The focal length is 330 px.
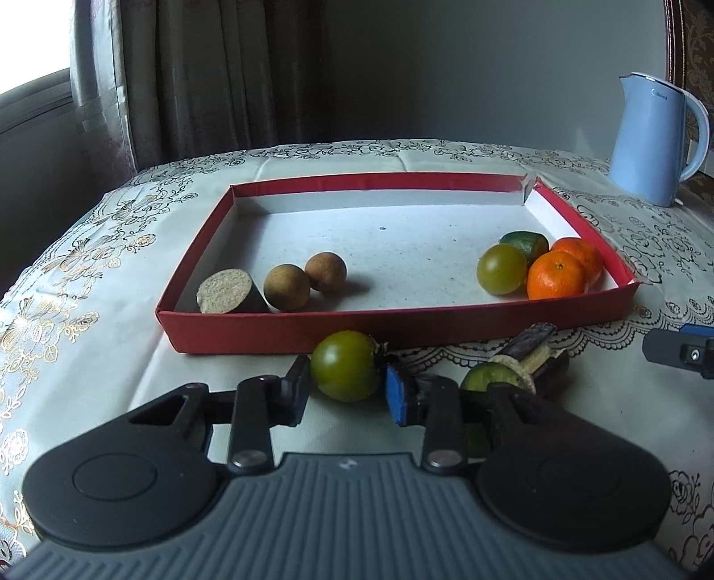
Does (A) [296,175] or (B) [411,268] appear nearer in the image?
(B) [411,268]

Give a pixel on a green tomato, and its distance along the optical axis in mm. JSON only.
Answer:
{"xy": [501, 269], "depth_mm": 197}

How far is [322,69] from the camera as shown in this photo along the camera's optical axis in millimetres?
1075

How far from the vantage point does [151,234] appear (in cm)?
30.4

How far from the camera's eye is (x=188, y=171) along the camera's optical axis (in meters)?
0.477

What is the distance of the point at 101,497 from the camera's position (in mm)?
39

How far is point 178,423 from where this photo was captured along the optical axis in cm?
7.1

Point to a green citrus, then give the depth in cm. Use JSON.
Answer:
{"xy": [527, 243], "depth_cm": 21.8}

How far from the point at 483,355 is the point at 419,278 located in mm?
77

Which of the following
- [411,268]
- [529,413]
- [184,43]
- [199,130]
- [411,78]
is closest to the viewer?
[529,413]

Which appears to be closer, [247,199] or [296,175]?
[247,199]

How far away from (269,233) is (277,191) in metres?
0.049

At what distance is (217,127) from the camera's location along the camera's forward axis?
709 millimetres

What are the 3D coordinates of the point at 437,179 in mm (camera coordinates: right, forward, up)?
(90, 312, 104)

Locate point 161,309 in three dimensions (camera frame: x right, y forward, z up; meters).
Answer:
(-0.102, 0.163, -0.014)

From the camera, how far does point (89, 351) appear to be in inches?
6.98

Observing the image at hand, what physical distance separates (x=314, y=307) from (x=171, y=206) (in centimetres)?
27.7

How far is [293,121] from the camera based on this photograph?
1.058 meters

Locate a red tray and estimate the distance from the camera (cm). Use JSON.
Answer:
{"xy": [250, 333], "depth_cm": 16.3}

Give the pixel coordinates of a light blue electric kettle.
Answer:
(652, 138)

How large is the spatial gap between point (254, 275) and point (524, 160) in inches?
19.33
